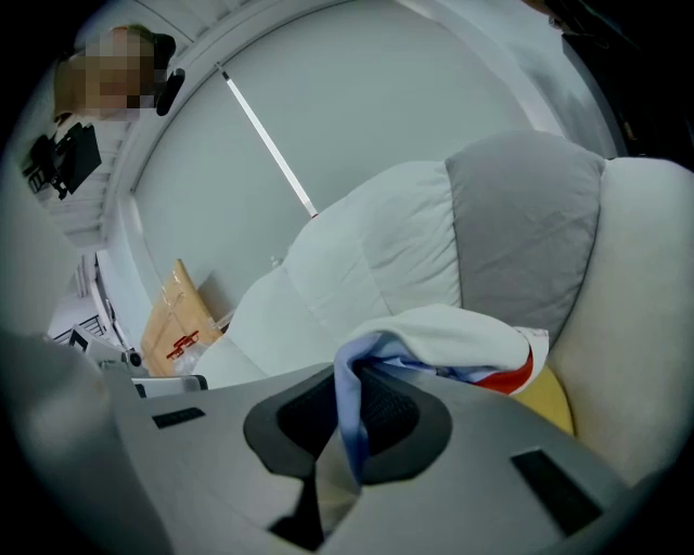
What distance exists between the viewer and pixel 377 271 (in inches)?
12.33

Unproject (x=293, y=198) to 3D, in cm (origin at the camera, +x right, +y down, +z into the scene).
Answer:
(-32.8, -47.9, 87.9)

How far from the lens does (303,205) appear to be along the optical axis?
2.909ft

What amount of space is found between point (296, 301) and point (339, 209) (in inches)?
10.24

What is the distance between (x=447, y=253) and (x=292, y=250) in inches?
15.33

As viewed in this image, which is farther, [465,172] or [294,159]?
[294,159]

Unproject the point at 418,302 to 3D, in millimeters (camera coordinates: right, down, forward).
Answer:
(118, 39, 267)

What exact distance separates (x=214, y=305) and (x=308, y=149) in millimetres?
1377

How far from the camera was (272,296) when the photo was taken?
0.398 meters

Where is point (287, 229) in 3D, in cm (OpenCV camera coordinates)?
(-36.9, -30.8, 93.1)

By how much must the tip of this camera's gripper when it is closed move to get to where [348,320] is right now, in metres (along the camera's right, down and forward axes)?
(0.006, 0.030, 0.226)

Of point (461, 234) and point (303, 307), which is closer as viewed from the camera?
point (461, 234)

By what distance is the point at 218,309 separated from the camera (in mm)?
1153

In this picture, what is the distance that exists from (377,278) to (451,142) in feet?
3.478

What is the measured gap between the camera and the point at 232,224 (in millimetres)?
949

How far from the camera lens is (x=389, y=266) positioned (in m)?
0.291

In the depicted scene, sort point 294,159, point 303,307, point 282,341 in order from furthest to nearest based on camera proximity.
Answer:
point 294,159
point 303,307
point 282,341

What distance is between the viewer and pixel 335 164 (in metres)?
0.810

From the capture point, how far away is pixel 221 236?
3.214 ft

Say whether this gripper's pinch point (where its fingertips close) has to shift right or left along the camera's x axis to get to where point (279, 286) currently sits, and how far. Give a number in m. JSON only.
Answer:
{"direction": "left", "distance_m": 0.180}

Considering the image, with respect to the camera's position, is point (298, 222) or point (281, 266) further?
point (298, 222)

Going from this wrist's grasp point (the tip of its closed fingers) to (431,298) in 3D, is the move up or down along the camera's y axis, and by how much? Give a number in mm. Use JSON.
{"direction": "up", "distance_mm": 22}

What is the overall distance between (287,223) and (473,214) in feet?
3.096

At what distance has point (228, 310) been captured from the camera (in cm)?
114.4

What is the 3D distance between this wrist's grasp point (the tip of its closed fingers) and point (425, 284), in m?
0.204

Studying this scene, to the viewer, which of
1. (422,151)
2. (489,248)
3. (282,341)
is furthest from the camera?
(422,151)

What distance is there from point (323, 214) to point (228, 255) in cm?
97.7
